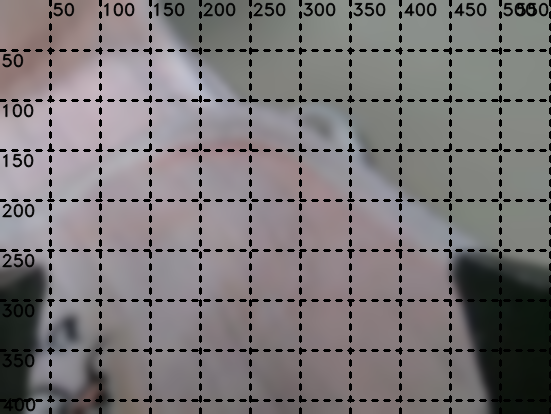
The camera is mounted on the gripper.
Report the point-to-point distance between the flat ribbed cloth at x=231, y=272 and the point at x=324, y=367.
3.7 cm.
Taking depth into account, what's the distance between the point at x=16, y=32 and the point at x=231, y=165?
12.3 cm.
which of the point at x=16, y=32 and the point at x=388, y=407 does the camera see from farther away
The point at x=16, y=32.
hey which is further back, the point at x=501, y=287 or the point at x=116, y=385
The point at x=116, y=385.
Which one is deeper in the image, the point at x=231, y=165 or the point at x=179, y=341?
The point at x=231, y=165.
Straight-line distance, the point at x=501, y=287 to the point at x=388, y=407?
6.6 cm.
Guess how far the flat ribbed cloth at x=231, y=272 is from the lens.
17.0 cm.
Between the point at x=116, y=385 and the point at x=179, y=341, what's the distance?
2.0 cm.
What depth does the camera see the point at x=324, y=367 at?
15.4 cm.
